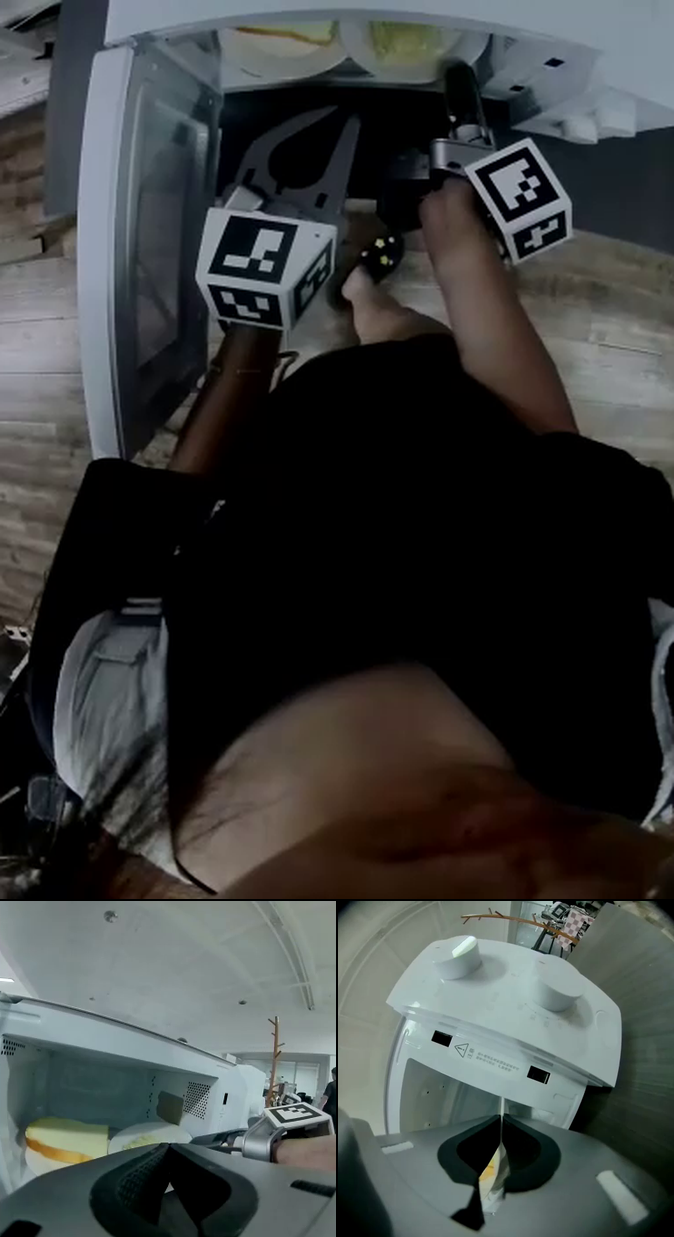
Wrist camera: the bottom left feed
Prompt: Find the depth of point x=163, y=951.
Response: In camera coordinates, point x=163, y=951 has a depth of 2.36 m.

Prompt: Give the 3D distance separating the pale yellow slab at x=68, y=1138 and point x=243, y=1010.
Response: The distance separating the pale yellow slab at x=68, y=1138 and point x=243, y=1010 is roughly 4.66 m.

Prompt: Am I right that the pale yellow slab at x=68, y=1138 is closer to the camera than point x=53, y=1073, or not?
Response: yes

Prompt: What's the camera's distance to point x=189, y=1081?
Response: Point x=189, y=1081 appears at a camera distance of 0.28 m.

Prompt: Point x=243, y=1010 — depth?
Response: Measured from the camera, point x=243, y=1010 is 3.68 m away.

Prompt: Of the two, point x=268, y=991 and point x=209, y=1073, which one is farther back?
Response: When point x=268, y=991 and point x=209, y=1073 are compared by camera distance, the farther is point x=268, y=991.

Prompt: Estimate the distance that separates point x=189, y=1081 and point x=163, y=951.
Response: Taking depth into account, point x=189, y=1081 and point x=163, y=951 are 3.21 m apart.

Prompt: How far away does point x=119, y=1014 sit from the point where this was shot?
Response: The image puts point x=119, y=1014 at a depth of 4.72 m.

